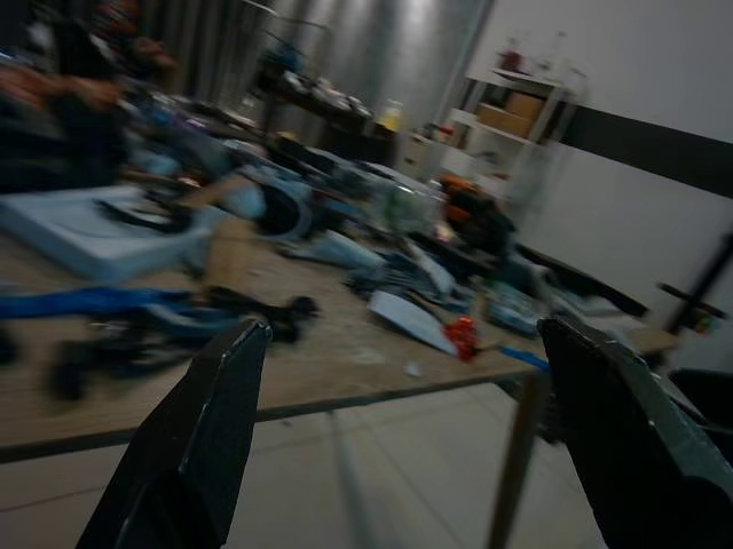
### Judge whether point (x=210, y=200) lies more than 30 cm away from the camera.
yes

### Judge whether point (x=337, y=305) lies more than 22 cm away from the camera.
yes

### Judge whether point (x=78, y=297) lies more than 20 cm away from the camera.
yes

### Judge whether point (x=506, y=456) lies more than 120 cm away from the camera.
no

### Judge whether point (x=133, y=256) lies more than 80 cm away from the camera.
no

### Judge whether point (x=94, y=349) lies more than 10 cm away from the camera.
yes

